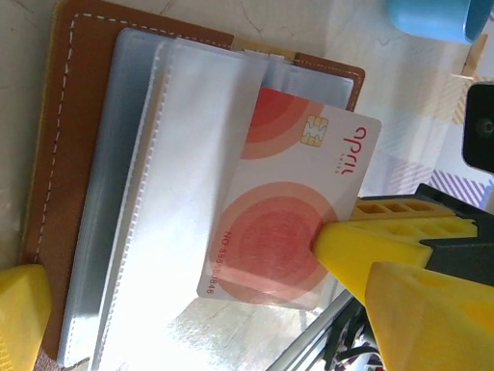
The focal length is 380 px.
Pulling the card holder at column 65, row 150 toward the side edge of the photo it's farthest from: left or right? right
If this photo were flipped vertically, which side would the card holder at column 65, row 150 be on, left or right? left
